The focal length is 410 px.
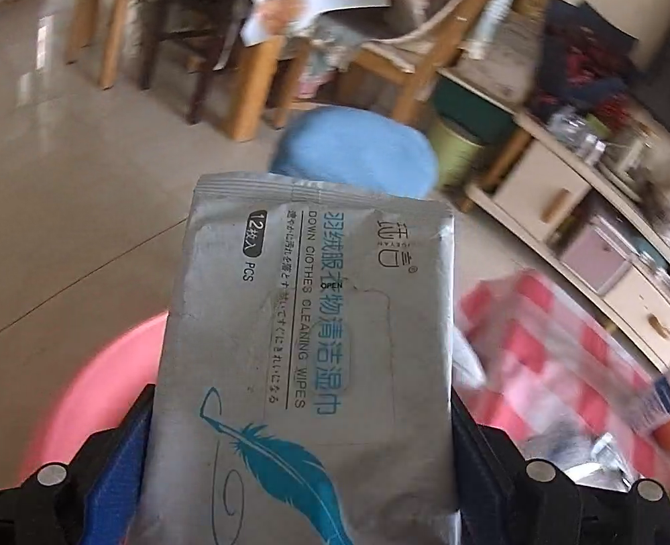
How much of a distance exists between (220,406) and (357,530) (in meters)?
0.05

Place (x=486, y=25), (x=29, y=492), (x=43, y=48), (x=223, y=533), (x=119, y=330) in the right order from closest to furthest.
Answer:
(x=29, y=492), (x=223, y=533), (x=119, y=330), (x=486, y=25), (x=43, y=48)

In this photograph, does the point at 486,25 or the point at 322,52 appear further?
the point at 322,52

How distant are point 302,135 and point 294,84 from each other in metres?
0.95

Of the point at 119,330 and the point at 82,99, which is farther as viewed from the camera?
the point at 82,99

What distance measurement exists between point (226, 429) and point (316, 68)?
4.729 ft

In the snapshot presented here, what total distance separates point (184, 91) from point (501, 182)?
1.20 m

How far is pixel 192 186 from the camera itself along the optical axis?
1.04 meters

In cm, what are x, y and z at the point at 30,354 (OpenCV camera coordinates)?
(-55.0, 14.8, 59.0)

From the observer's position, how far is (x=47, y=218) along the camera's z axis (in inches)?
31.29

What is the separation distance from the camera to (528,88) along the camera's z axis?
4.135ft

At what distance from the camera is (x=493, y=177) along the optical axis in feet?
4.54

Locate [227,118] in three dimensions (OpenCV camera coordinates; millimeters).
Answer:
(-336, -495, 1225)

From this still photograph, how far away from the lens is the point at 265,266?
12.3cm

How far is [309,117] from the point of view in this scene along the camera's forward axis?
0.51m

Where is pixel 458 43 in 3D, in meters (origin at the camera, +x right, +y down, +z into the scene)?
(0.382, -0.686, 1.068)

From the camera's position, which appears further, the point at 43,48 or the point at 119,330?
the point at 43,48

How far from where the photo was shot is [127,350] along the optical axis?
171 millimetres

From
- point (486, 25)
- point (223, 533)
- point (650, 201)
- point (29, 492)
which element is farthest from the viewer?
point (650, 201)

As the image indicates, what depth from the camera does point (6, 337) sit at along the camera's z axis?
585mm

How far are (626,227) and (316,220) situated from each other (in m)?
1.53

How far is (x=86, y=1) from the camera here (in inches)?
45.18

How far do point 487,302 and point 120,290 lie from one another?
683mm
